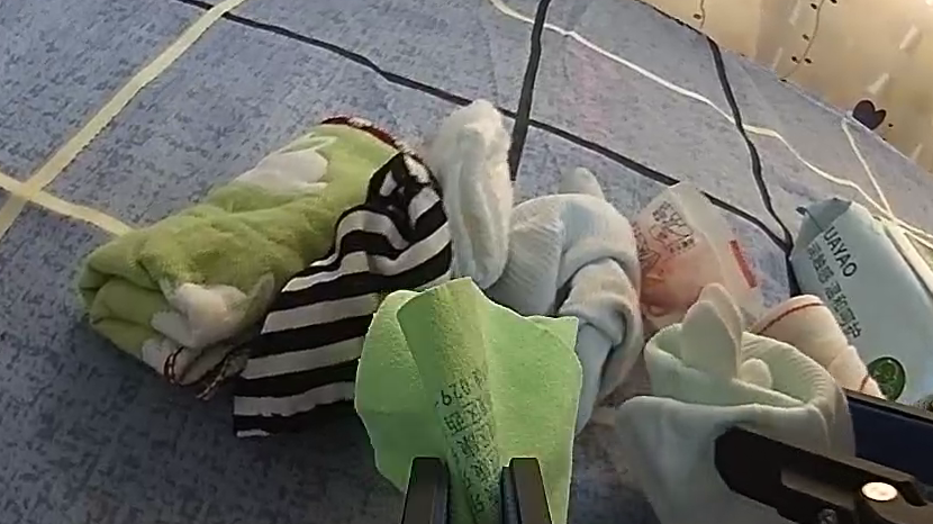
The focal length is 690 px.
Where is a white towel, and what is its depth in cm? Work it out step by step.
Position in the image: (477, 178)
Endpoints: (454, 110), (502, 274)
Size in the image = sqrt((502 - 454)**2 + (274 - 110)**2) = 171 px
Actual size ~ 4.9 cm
Distance = focal length * actual size / size in the image = 690 * 4.9 / 171 = 19.8 cm
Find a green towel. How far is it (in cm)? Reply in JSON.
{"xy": [211, 251], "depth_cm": 16.3}
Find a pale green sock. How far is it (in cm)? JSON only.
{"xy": [708, 403], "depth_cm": 17.3}
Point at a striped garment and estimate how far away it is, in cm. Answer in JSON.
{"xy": [349, 296], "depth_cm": 16.4}
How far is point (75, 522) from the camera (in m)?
0.140
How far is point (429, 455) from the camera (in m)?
0.121
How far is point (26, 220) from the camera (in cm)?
18.9
